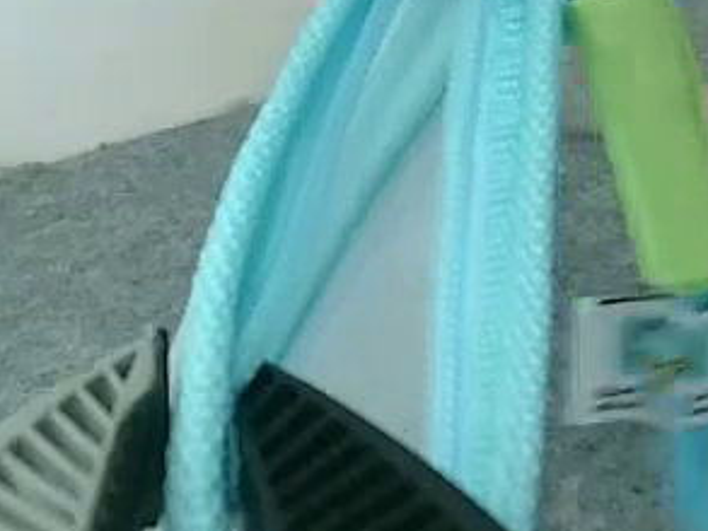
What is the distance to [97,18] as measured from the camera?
48.5cm

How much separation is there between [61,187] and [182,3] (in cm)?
10.3

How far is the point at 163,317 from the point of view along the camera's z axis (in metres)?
0.41

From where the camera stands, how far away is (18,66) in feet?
1.57

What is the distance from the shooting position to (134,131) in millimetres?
524

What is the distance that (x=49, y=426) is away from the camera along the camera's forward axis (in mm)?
111

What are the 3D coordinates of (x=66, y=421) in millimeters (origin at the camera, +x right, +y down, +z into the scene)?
(-29, 16, 111)

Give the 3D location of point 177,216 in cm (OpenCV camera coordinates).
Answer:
(-7.6, -2.1, 46.5)

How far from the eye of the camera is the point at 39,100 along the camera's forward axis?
491 mm

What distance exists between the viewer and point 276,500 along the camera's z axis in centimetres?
10.2

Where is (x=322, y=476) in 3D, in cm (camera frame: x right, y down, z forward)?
(-0.3, 2.0, 10.4)

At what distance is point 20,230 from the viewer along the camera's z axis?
0.46 m

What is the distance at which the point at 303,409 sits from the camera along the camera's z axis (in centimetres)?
11.4
